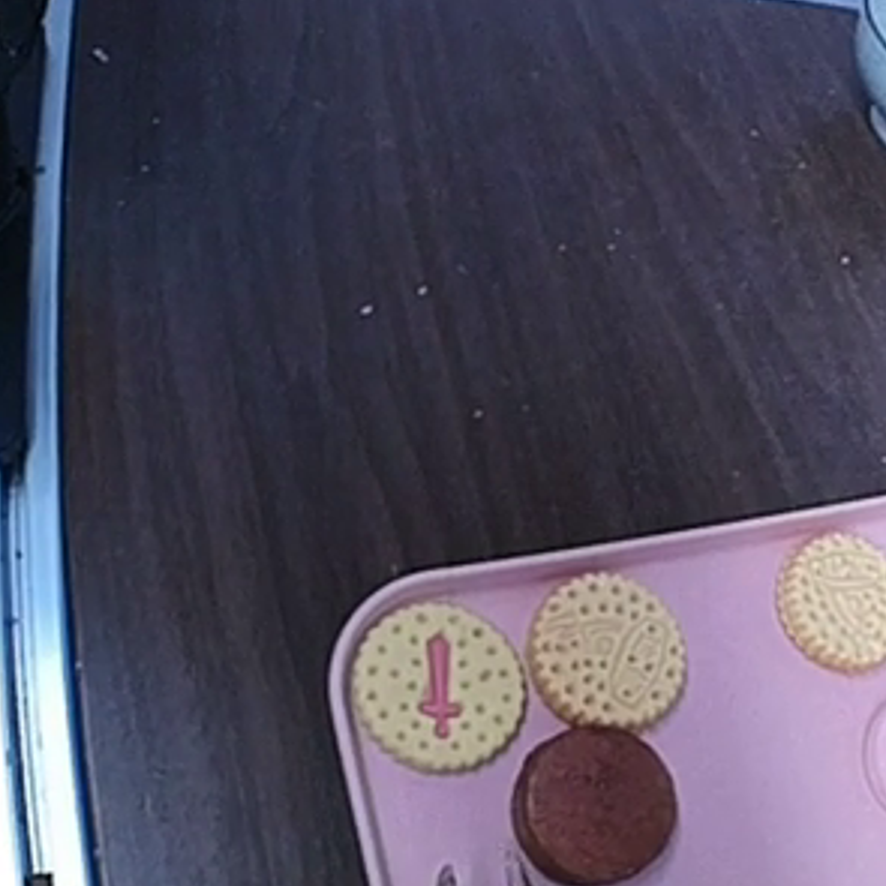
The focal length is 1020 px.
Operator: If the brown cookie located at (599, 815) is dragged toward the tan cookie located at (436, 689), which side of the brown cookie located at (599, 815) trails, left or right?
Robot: Right
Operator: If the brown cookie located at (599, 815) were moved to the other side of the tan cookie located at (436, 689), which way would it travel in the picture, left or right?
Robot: Left
